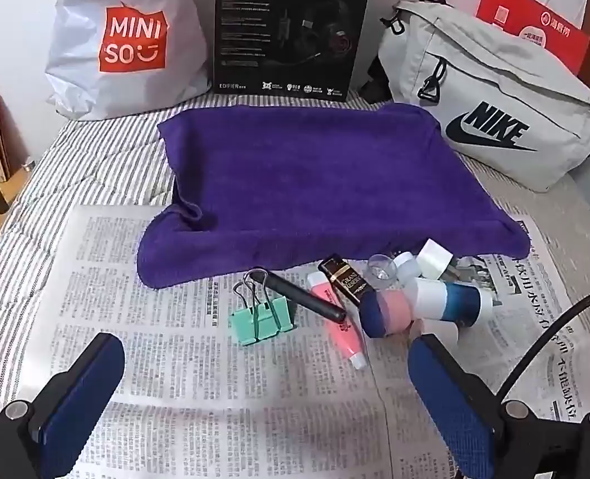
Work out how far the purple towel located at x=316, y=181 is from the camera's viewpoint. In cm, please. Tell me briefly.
The purple towel located at x=316, y=181 is at a depth of 36.5 cm.
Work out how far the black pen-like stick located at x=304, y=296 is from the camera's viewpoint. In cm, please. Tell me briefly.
The black pen-like stick located at x=304, y=296 is at a depth of 25.8 cm.
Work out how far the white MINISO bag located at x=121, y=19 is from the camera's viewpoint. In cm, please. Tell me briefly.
The white MINISO bag located at x=121, y=19 is at a depth of 30.6 cm.
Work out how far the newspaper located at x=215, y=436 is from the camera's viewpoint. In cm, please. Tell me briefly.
The newspaper located at x=215, y=436 is at a depth of 18.9 cm.
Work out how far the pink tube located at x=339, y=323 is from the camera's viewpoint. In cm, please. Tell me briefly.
The pink tube located at x=339, y=323 is at a depth of 25.0 cm.
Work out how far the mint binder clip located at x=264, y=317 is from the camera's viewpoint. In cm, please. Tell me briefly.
The mint binder clip located at x=264, y=317 is at a depth of 24.2 cm.
